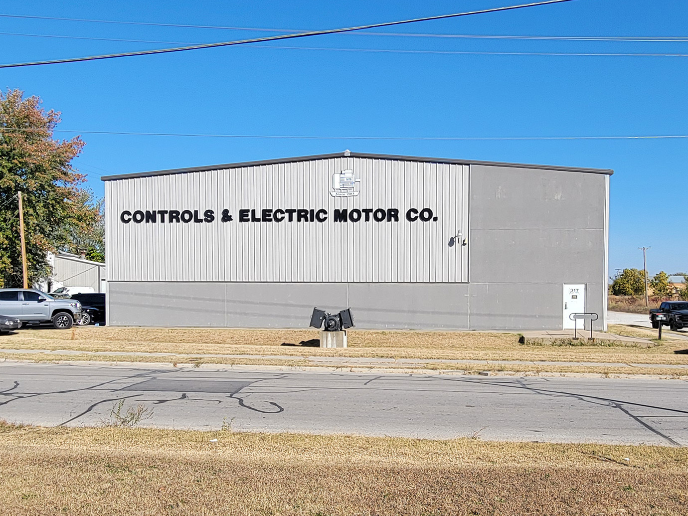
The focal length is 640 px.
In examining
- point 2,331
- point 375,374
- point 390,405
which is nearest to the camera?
point 390,405

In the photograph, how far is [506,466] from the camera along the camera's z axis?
6867 millimetres

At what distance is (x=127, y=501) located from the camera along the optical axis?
5.59 metres

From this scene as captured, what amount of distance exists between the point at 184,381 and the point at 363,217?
17.3 metres

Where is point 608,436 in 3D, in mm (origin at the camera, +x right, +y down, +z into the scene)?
(3868, 2604, 9306)

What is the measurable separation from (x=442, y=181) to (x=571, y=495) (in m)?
25.8

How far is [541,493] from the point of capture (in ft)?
18.9

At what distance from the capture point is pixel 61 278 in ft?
210

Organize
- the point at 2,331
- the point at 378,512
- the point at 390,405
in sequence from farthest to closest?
1. the point at 2,331
2. the point at 390,405
3. the point at 378,512

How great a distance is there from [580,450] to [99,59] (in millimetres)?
10673

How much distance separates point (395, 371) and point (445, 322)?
1300 centimetres

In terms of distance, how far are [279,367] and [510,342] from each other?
1129cm

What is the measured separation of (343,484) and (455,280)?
82.6 feet

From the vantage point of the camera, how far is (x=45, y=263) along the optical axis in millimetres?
49235

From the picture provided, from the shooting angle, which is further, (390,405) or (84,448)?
(390,405)

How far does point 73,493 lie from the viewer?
18.9 ft

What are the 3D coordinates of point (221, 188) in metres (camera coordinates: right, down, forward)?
(-6.20, -3.50, 32.25)

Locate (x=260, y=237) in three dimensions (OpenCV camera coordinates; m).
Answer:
(-4.13, -1.02, 31.80)

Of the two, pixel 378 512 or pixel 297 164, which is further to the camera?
pixel 297 164

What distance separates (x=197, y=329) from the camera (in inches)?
1190

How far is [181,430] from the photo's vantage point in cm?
919

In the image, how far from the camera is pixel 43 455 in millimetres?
7177

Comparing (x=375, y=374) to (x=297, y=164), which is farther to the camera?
(x=297, y=164)
